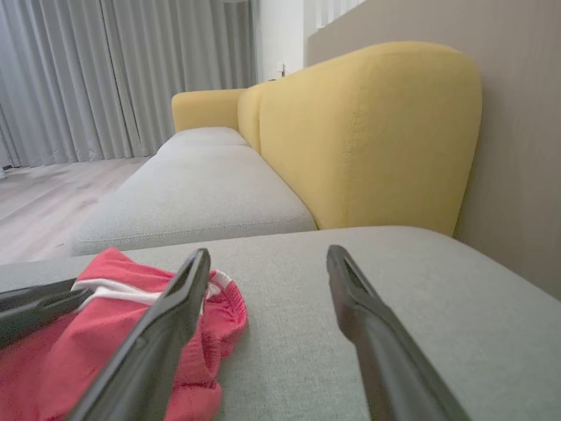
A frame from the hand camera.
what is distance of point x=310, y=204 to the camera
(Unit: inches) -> 30.5 inches
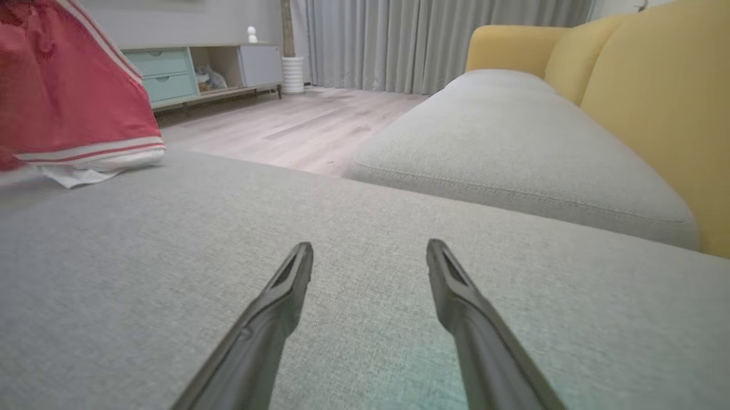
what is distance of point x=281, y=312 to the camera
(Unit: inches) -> 3.2 inches
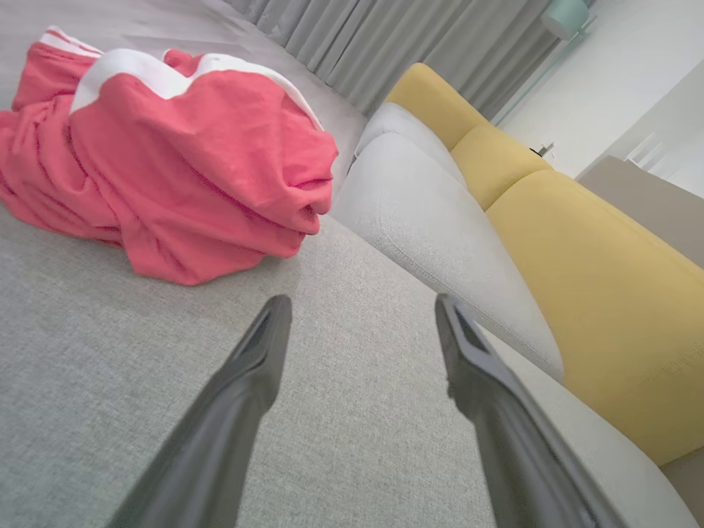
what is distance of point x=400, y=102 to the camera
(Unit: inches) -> 106.8 inches
